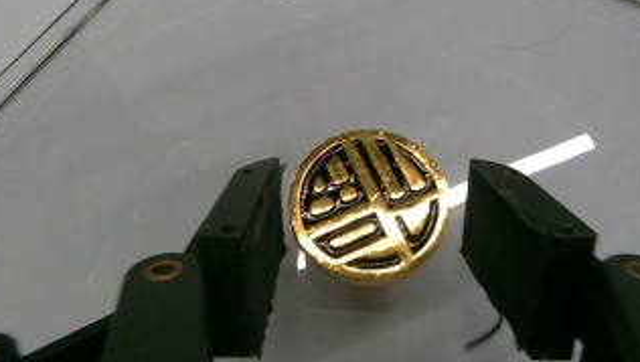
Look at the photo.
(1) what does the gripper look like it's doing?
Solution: lining up to grasp a round gold-and-black object
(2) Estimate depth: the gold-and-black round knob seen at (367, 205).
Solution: 9.0cm
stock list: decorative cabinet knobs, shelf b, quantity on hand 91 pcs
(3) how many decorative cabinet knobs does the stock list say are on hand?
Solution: the stock list says 91 pcs are on hand.
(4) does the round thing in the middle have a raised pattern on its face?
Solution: yes, its face has a raised pattern of lines and small shapes.
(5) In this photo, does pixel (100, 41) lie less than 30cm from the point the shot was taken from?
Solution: Yes
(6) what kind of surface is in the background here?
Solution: a smooth, shiny grey surface
